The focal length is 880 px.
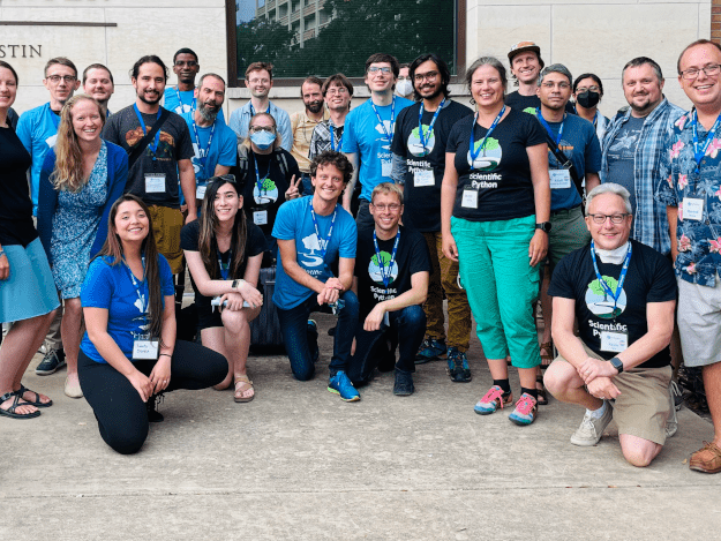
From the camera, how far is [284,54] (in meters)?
9.20

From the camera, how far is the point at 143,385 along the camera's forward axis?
4.45m

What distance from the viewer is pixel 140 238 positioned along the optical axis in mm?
4565

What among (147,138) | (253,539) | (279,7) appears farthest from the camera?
(279,7)

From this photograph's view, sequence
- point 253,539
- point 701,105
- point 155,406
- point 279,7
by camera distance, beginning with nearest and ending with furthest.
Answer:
1. point 253,539
2. point 701,105
3. point 155,406
4. point 279,7

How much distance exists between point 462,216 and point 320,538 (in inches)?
91.4

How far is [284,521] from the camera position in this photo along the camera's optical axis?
11.4 ft

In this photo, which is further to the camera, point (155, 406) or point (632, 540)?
point (155, 406)

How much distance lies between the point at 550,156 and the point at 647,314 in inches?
57.8

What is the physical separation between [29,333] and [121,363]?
2.28 ft

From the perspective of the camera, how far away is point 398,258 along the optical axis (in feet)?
18.0

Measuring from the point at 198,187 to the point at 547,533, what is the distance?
383 cm

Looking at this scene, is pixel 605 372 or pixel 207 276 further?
pixel 207 276

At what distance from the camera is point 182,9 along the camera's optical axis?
28.3 feet

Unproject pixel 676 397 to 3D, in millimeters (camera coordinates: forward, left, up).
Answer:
(4890, -1713, -689)

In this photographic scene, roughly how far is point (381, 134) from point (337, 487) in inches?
125

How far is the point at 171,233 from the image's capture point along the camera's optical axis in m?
6.03

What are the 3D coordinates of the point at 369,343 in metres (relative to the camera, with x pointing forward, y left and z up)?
(5.42, -0.05, -0.45)

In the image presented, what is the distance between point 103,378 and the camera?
4454mm

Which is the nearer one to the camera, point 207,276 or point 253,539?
point 253,539

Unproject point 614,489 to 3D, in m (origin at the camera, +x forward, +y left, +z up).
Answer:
(3.86, -1.09, -0.94)

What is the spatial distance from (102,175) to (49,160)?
0.30 meters

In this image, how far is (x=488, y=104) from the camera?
490cm
